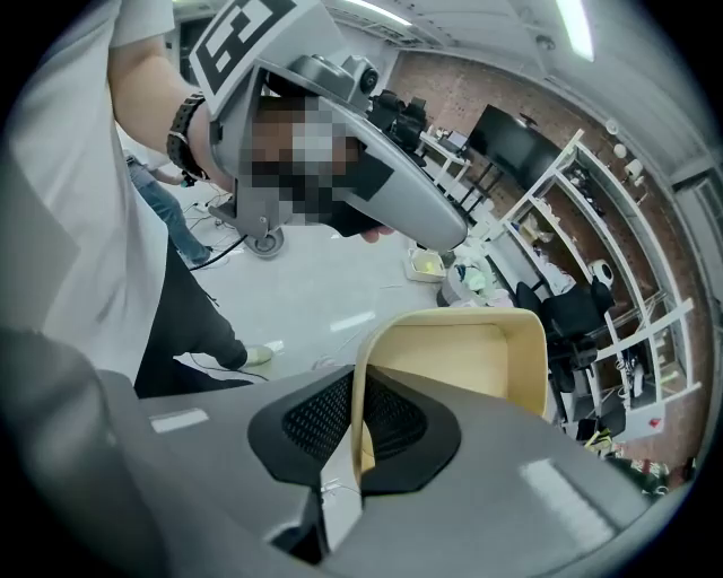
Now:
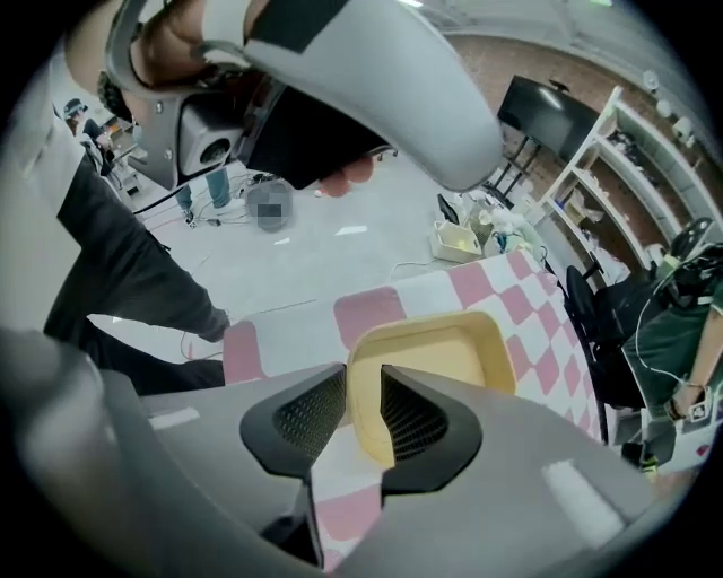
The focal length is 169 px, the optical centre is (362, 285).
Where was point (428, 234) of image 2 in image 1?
[402, 258]
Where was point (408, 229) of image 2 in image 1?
[386, 254]
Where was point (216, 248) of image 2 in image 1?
[215, 277]
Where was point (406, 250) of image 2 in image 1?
[385, 274]
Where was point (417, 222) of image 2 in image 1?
[393, 247]
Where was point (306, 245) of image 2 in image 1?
[302, 273]
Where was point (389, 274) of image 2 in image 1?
[374, 298]
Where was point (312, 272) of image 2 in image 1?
[311, 299]
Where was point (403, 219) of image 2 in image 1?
[382, 245]
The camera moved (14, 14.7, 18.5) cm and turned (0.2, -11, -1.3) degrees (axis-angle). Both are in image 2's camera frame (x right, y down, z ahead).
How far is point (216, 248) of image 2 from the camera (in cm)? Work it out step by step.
Same point in image 1: (215, 277)
Lens distortion: too large to triangulate
Estimated depth ≈ 79.2 cm
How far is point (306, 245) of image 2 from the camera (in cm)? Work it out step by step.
Same point in image 1: (302, 273)
Lens distortion: small
Without the rotation = (302, 273) rotated by (-0.2, 11, 1.3) degrees = (337, 273)
Parallax in x = 337 − 306 = 31 px
Pixels from centre = 337 − 362 = -25 px
Depth = (focal length × move right − pixels from centre × move ahead) ÷ parallax = (169 × 14 − (-25) × 18.5) ÷ 31 = (2366 − (-462.5)) ÷ 31 = 2828.5 ÷ 31 = 91.2 cm
